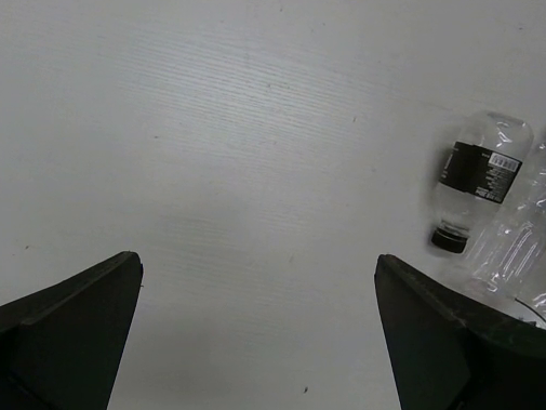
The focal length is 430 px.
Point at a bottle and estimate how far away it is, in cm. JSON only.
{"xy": [491, 146], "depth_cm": 37.7}
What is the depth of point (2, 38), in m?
0.36
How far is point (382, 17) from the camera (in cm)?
41.4
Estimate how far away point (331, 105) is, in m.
0.41
